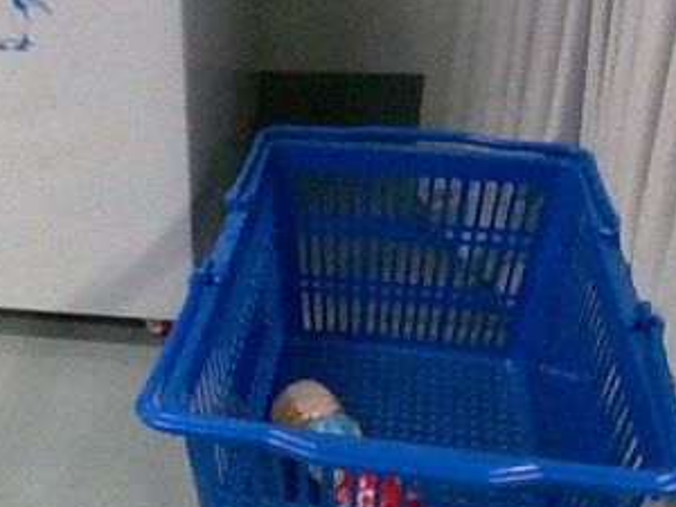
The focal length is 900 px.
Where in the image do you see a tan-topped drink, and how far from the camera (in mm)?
(305, 406), 806 mm

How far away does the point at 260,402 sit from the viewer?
81.5 centimetres

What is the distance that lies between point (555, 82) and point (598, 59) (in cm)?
8.5

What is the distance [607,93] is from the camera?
29.94 inches

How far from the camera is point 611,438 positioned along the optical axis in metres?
0.634

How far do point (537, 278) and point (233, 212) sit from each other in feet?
1.053

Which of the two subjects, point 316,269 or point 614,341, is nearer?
point 614,341

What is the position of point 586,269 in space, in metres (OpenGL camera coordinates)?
(0.193, -0.013, -0.728)

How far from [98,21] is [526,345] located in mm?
513

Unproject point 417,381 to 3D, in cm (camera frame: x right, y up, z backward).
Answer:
(7.7, -12.8, -90.8)

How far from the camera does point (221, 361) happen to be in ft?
2.244

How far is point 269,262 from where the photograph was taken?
2.765 ft

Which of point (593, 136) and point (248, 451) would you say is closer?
point (248, 451)

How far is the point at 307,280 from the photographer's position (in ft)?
3.057

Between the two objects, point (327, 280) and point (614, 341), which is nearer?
point (614, 341)

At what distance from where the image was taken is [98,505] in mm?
780

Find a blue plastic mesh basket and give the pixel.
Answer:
(406, 460)

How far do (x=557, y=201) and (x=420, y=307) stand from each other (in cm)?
18.2

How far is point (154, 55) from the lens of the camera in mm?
783
